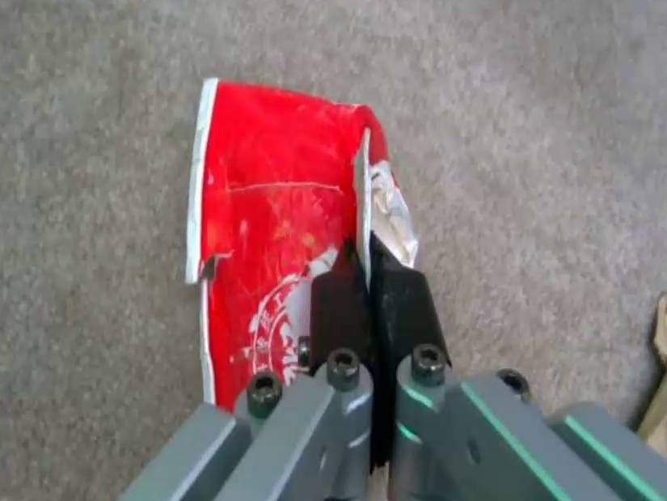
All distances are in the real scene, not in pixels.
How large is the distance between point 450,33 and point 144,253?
0.184 m

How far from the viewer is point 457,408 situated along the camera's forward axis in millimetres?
81

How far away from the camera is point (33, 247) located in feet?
0.462

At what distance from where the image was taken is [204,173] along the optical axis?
144 millimetres

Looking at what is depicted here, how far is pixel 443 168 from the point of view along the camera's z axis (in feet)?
0.692

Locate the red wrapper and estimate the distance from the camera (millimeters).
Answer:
(275, 241), 140 millimeters

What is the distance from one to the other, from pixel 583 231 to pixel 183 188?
0.745 feet

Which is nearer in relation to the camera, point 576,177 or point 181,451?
point 181,451

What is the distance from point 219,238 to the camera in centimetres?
14.1

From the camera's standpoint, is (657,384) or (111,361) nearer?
(111,361)

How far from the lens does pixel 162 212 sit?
0.523 feet

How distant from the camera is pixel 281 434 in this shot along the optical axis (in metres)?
0.071

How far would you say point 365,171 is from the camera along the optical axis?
0.464 ft

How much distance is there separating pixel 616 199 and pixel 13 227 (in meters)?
0.319

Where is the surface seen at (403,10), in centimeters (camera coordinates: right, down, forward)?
(3.8, -9.7, 21.7)

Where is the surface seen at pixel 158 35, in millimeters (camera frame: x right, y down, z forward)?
(-75, -69, 169)

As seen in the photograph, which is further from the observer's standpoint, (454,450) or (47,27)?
(47,27)

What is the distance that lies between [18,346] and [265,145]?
4.05 inches
